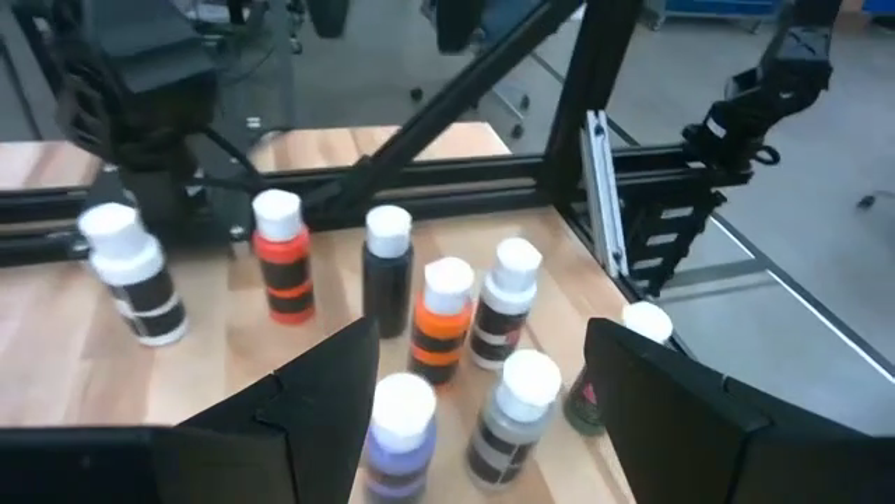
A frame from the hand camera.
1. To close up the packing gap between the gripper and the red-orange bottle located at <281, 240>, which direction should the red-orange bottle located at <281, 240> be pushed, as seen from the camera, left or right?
Right
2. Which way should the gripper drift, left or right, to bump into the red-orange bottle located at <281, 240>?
Left
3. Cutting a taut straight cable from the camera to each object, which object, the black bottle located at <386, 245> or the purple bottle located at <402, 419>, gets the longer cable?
The black bottle
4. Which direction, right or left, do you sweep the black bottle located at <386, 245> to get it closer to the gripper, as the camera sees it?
Right
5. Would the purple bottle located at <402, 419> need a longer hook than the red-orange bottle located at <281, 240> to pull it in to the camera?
No
